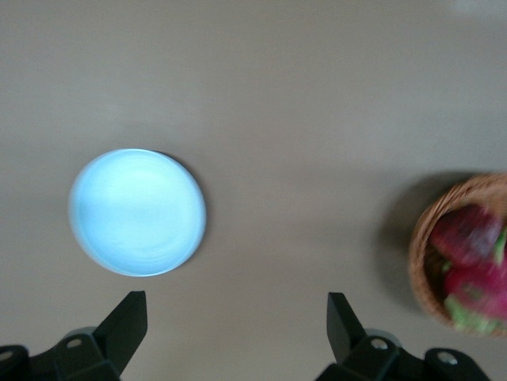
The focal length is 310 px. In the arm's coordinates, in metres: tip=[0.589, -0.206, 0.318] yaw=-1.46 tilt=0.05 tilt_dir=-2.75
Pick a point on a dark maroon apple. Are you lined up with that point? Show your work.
Dark maroon apple: at (465, 234)
Where the gripper would land: (246, 206)
Gap right in the picture ≈ 0.281 m
Gap up in the picture ≈ -0.026 m
Picture right, in the arm's axes = (cos(yaw), sin(yaw)) = (cos(-1.46), sin(-1.46)) = (0.111, -0.994)
Picture up, in the arm's axes = (-sin(yaw), cos(yaw)) = (0.994, 0.111)
Move = gap right · picture right + gap up · picture up = 0.281 · (0.111, -0.994) + (-0.026) · (0.994, 0.111) = (0.005, -0.282) m
New position = tip + move = (0.589, -0.206) + (0.005, -0.282) = (0.594, -0.488) m
Length of the move = √(0.005² + (-0.282)²) = 0.282 m
Lined up (within 0.02 m)? 0.282 ≥ 0.02, so no
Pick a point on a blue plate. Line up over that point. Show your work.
Blue plate: at (138, 208)
Where the gripper would land: (246, 206)
Gap right in the picture ≈ -0.171 m
Gap up in the picture ≈ 0.003 m
Picture right, in the arm's axes = (cos(yaw), sin(yaw)) = (cos(-1.46), sin(-1.46)) = (0.111, -0.994)
Picture up, in the arm's axes = (-sin(yaw), cos(yaw)) = (0.994, 0.111)
Move = gap right · picture right + gap up · picture up = -0.171 · (0.111, -0.994) + 0.003 · (0.994, 0.111) = (-0.016, 0.170) m
New position = tip + move = (0.589, -0.206) + (-0.016, 0.170) = (0.573, -0.036) m
Length of the move = √((-0.016)² + 0.170²) = 0.171 m
Lined up to begin with (within 0.02 m)? 0.171 ≥ 0.02, so no
